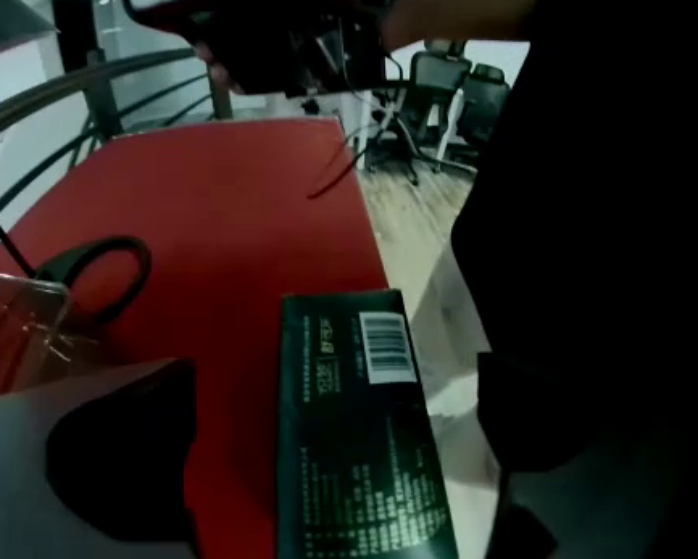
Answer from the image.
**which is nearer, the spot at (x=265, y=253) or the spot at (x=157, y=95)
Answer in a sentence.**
Of the spot at (x=157, y=95) and the spot at (x=265, y=253), the one nearer the lens is the spot at (x=265, y=253).

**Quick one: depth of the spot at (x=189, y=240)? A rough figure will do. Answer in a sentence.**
Relative to the camera, the spot at (x=189, y=240) sits at a depth of 297 mm.

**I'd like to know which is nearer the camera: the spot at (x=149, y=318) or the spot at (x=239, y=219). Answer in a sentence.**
The nearer to the camera, of the spot at (x=149, y=318) and the spot at (x=239, y=219), is the spot at (x=149, y=318).

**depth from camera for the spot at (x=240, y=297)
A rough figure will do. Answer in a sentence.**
The depth of the spot at (x=240, y=297) is 252 mm.

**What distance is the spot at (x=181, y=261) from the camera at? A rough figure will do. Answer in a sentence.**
As far as I can tell, the spot at (x=181, y=261) is 275 mm from the camera.

